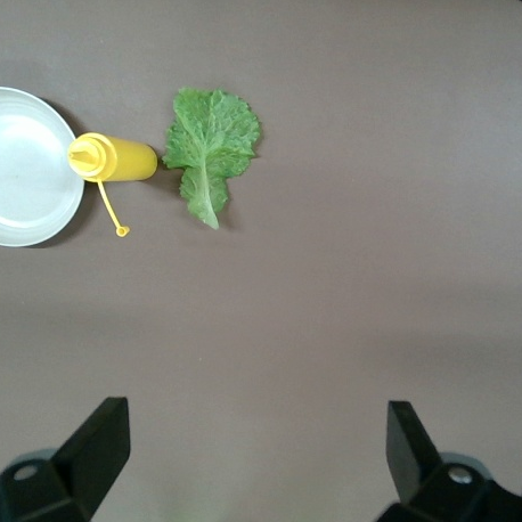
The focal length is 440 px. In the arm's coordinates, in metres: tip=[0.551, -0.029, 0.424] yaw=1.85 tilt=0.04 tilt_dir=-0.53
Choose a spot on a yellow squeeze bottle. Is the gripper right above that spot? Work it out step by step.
Yellow squeeze bottle: pixel (99, 157)
Going straight down, the gripper lands at: (290, 248)
Error right in the image ≈ -0.178 m
Error up in the image ≈ 0.112 m
Image right, in the arm's axes = (cos(yaw), sin(yaw)) = (cos(1.85), sin(1.85)) = (-0.276, 0.961)
Image up, in the arm's axes = (-sin(yaw), cos(yaw)) = (-0.961, -0.276)
Move = error right * image right + error up * image up = -0.178 * (-0.276, 0.961) + 0.112 * (-0.961, -0.276) = (-0.059, -0.202) m
Target = tip + move = (0.551, -0.029) + (-0.059, -0.202) = (0.492, -0.231) m
Length of the move = sqrt((-0.059)^2 + (-0.202)^2) = 0.210 m
Lined up (within 0.02 m)? 0.210 >= 0.02, so no
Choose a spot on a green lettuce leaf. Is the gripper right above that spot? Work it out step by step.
Green lettuce leaf: pixel (213, 133)
Going straight down, the gripper lands at: (290, 248)
Error right in the image ≈ -0.092 m
Error up in the image ≈ 0.148 m
Image right, in the arm's axes = (cos(yaw), sin(yaw)) = (cos(1.85), sin(1.85)) = (-0.276, 0.961)
Image up, in the arm's axes = (-sin(yaw), cos(yaw)) = (-0.961, -0.276)
Move = error right * image right + error up * image up = -0.092 * (-0.276, 0.961) + 0.148 * (-0.961, -0.276) = (-0.117, -0.129) m
Target = tip + move = (0.551, -0.029) + (-0.117, -0.129) = (0.434, -0.158) m
Length of the move = sqrt((-0.117)^2 + (-0.129)^2) = 0.174 m
Lined up (within 0.02 m)? 0.174 >= 0.02, so no
